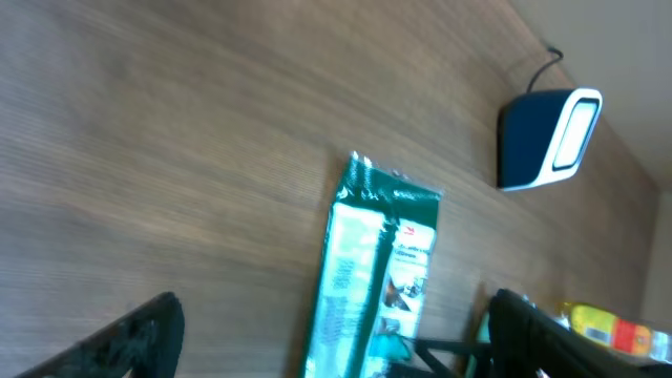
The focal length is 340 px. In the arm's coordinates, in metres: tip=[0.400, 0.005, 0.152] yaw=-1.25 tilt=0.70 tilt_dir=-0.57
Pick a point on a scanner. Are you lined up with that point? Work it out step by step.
Scanner: at (546, 137)
Spot straight below the gripper: (202, 230)
Gap right in the picture ≈ 0.340 m
Gap up in the picture ≈ 0.083 m
Picture right, in the arm's axes = (cos(yaw), sin(yaw)) = (cos(-1.25), sin(-1.25)) = (0.315, -0.949)
Picture up, in the arm's axes = (-sin(yaw), cos(yaw)) = (0.949, 0.315)
Move = gap right * picture right + gap up * picture up = 0.340 * (0.315, -0.949) + 0.083 * (0.949, 0.315) = (0.186, -0.297) m
New position = tip + move = (0.400, 0.005) + (0.186, -0.297) = (0.586, -0.292) m
Length of the move = sqrt(0.186^2 + (-0.297)^2) = 0.350 m
Lined up (within 0.02 m)? 0.350 >= 0.02, so no
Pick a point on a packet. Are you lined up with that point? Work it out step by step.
Packet: at (379, 274)
Spot straight below the gripper: (202, 230)
Gap right in the picture ≈ 0.150 m
Gap up in the picture ≈ -0.051 m
Picture right, in the arm's axes = (cos(yaw), sin(yaw)) = (cos(-1.25), sin(-1.25)) = (0.315, -0.949)
Picture up, in the arm's axes = (-sin(yaw), cos(yaw)) = (0.949, 0.315)
Move = gap right * picture right + gap up * picture up = 0.150 * (0.315, -0.949) + (-0.051) * (0.949, 0.315) = (-0.001, -0.158) m
New position = tip + move = (0.400, 0.005) + (-0.001, -0.158) = (0.399, -0.153) m
Length of the move = sqrt((-0.001)^2 + (-0.158)^2) = 0.158 m
Lined up (within 0.02 m)? 0.158 >= 0.02, so no
